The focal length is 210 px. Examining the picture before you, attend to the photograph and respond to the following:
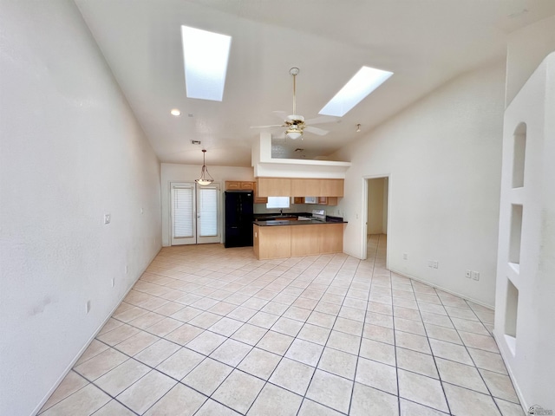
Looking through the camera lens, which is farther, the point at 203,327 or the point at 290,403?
the point at 203,327

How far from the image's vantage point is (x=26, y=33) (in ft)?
4.28

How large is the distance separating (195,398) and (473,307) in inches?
137

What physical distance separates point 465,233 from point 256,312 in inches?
125

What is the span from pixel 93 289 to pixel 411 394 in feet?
9.74

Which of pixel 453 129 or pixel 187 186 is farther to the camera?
pixel 187 186

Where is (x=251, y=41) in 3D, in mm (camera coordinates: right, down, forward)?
(-276, -1739, 2162)

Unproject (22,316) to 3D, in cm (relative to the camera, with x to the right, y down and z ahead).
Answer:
(-153, 65, 124)

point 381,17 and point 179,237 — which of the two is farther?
point 179,237

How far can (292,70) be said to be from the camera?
8.54 feet

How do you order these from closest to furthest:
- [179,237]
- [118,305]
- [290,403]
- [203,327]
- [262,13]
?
[290,403]
[262,13]
[203,327]
[118,305]
[179,237]

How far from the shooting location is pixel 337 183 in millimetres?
5762

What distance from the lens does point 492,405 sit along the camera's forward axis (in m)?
1.46

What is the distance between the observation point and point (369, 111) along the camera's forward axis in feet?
12.6

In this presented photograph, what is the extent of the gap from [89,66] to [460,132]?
464 centimetres

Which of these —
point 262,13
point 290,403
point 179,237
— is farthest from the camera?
point 179,237

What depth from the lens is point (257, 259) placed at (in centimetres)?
518

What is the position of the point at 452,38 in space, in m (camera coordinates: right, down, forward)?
(1.87, -1.82, 2.22)

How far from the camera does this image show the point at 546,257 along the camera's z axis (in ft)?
4.39

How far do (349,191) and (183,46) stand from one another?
4.63 metres

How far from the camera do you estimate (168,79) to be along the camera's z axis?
2707 millimetres

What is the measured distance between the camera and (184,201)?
6844 millimetres

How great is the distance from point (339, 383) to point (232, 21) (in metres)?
3.27
